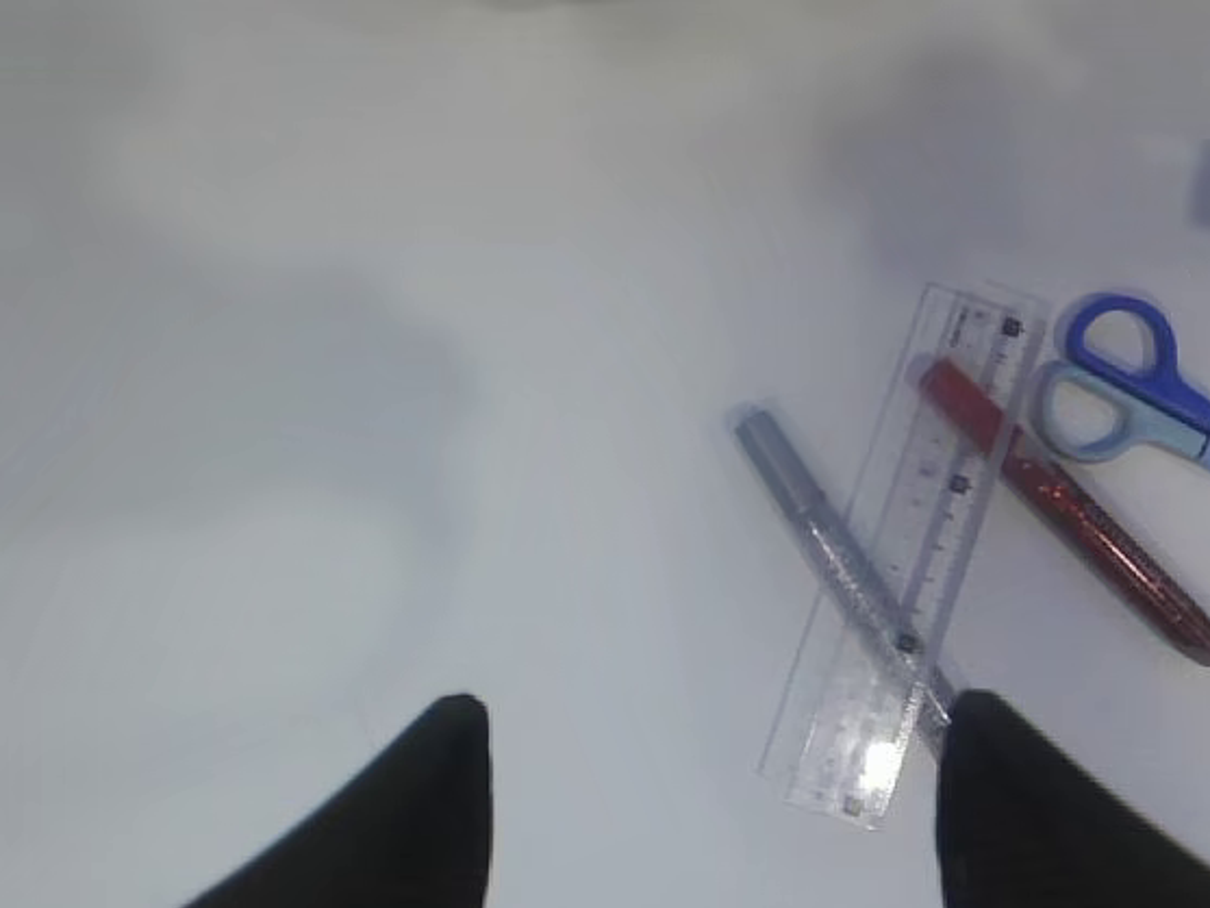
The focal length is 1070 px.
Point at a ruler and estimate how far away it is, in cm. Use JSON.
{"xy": [852, 704], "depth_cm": 32.6}
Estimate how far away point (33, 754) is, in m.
0.301
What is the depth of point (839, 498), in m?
0.327
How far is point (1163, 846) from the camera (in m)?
0.087
